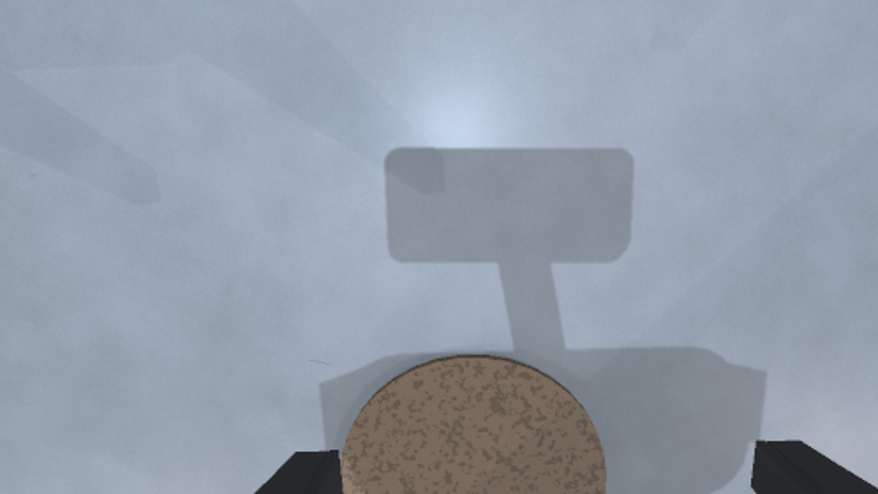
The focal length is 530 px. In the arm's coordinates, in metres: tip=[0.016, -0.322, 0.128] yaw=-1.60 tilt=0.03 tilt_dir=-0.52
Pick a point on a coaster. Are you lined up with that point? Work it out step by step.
Coaster: at (473, 475)
Where the gripper would land: (516, 337)
Error right in the picture ~ -0.017 m
Error up in the picture ~ -0.055 m
Picture right, in the arm's axes = (cos(yaw), sin(yaw)) = (cos(-1.60), sin(-1.60)) = (-0.029, -1.000)
Picture up, in the arm's axes = (-sin(yaw), cos(yaw)) = (1.000, -0.029)
Move = error right * picture right + error up * picture up = -0.017 * (-0.029, -1.000) + (-0.055) * (1.000, -0.029) = (-0.055, 0.019) m
Target = tip + move = (0.016, -0.322) + (-0.055, 0.019) = (-0.039, -0.303) m
Length of the move = sqrt((-0.055)**2 + 0.019**2) = 0.058 m
Lined up (within 0.02 m)? 0.058 >= 0.02, so no
